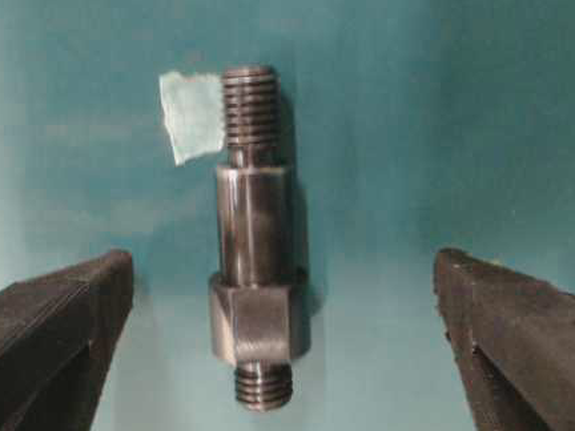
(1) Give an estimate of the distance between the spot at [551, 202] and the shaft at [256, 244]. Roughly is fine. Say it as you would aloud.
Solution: Six centimetres.
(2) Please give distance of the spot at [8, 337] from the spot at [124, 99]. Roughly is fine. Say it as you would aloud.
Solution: Six centimetres.
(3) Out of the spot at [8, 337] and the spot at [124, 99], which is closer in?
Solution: The spot at [8, 337].
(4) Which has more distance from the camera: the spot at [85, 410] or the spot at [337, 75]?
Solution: The spot at [337, 75].
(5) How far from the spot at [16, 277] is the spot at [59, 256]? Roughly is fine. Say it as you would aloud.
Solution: One centimetre.
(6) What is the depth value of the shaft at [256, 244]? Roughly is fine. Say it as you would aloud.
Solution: Fifteen centimetres.
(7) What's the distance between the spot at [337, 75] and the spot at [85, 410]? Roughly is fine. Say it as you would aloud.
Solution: Seven centimetres.
